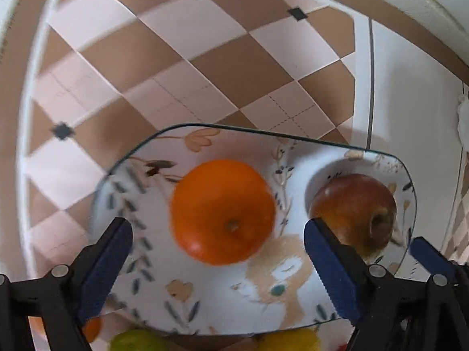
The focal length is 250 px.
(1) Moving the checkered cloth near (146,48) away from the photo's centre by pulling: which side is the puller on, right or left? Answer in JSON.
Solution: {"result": "left"}
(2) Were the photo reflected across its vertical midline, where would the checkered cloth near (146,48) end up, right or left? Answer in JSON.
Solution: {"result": "right"}
